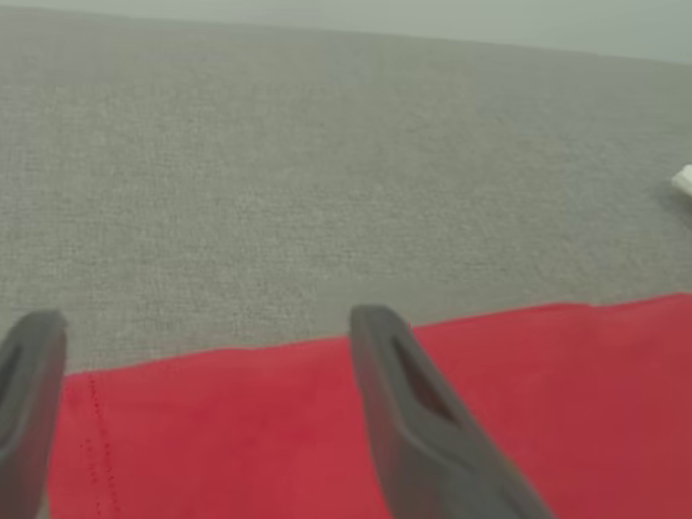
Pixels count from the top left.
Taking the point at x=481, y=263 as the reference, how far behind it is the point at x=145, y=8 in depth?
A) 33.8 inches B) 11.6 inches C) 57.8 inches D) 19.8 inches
B) 11.6 inches

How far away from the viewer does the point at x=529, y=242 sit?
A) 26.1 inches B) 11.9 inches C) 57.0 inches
B) 11.9 inches

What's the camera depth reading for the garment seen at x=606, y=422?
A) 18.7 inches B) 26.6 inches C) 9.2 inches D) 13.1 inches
C) 9.2 inches

